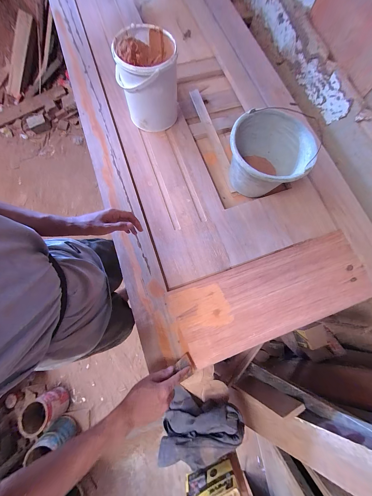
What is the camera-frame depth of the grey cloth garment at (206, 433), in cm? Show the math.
Edge pixels: (163, 425), (244, 425)
Real span across the line of sight: about 23.8 cm
Span in the image = 244 - 163 = 81 px
Focal length: about 170 px
Distance = focal length * real span / span in the image = 170 * 23.8 / 81 = 50.0 cm
